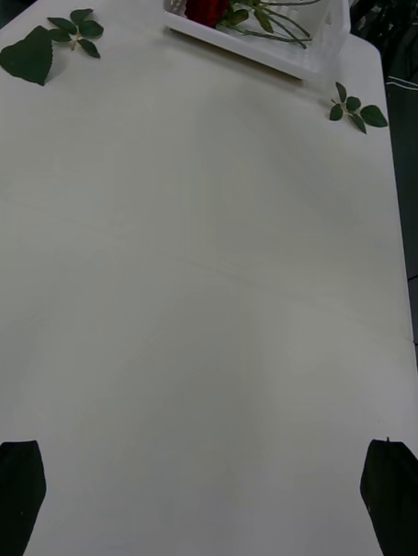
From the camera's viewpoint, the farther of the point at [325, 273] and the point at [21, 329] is the point at [325, 273].
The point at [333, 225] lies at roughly 21.4 inches from the camera.
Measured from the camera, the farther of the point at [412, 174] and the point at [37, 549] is the point at [412, 174].
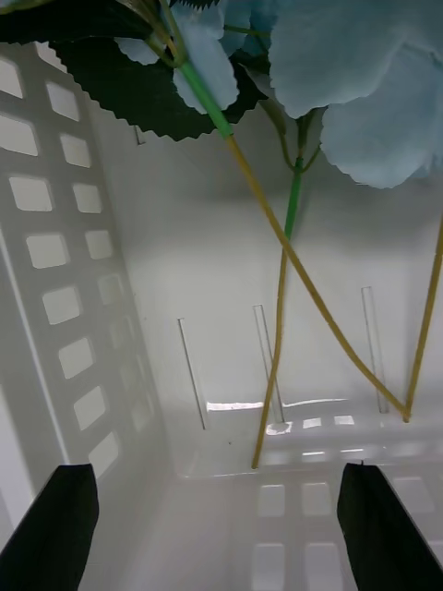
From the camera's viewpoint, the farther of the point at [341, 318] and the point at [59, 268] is the point at [341, 318].
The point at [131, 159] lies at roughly 8.2 inches from the camera.
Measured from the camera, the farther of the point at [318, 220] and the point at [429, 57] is the point at [318, 220].
